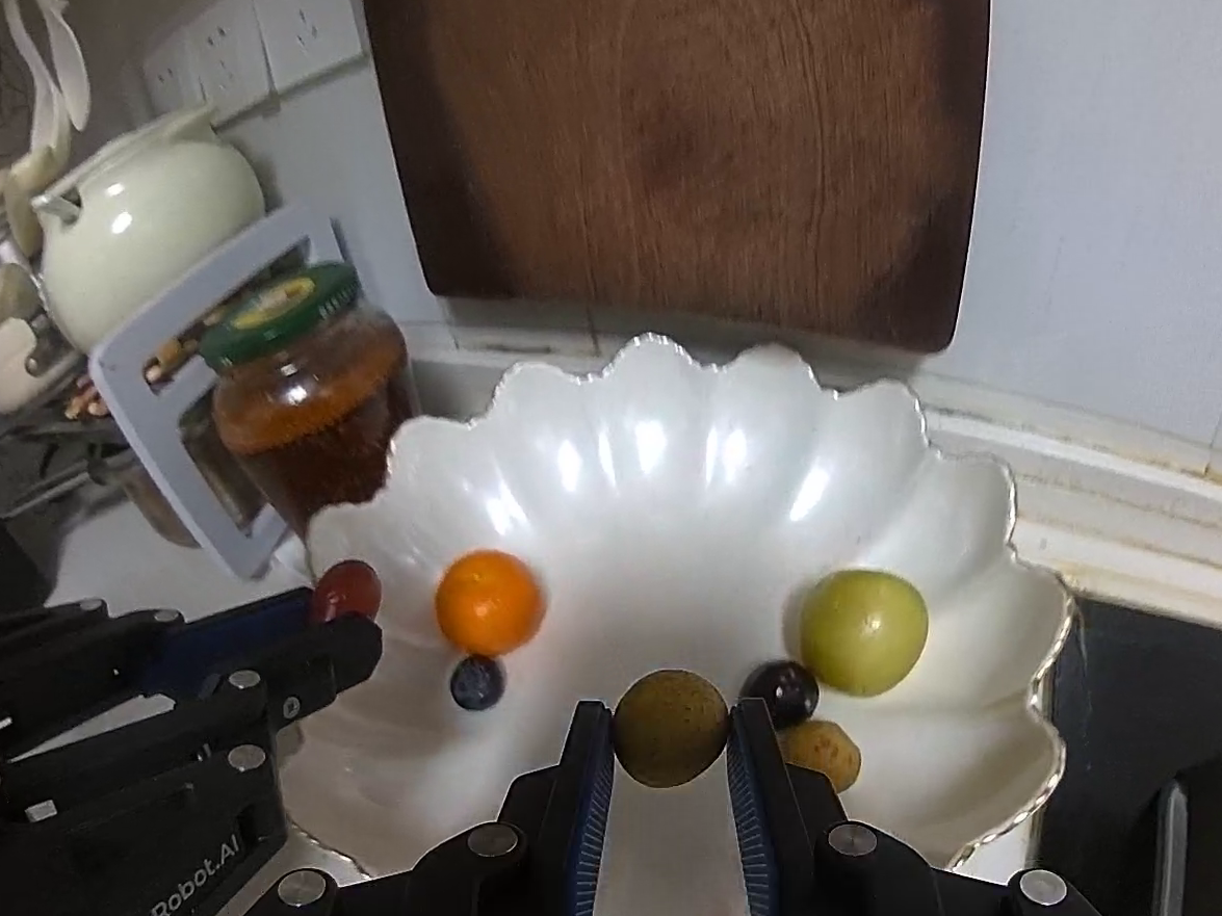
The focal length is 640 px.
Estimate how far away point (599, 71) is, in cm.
20.0
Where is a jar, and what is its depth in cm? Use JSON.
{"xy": [310, 400], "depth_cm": 23.7}
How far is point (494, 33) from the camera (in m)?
0.20
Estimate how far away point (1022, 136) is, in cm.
18.4
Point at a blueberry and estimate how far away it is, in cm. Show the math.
Pixel: (784, 686)
Edges: (758, 667), (811, 716)
Span in the image = √((811 − 758)² + (716 − 667)²) = 72 px
True span ≈ 2.6 cm
Depth = focal length × true span ÷ span in the image = 640 × 2.6 ÷ 72 = 23.1 cm
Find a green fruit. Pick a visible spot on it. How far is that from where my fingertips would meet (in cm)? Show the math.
Where the fingertips would meet: at (674, 722), depth ≈ 12.9 cm
Green fruit: at (859, 621), depth ≈ 20.8 cm
Ahead = object depth − fingertip depth = 20.8 − 12.9 = 7.9 cm
Right of the fingertips ≈ 6.3 cm
Down from the fingertips ≈ -1.1 cm
Straight-line distance = √(ahead² + right² + down²) = √(7.9² + 6.3² + (-1.1)²) = 10.2 cm
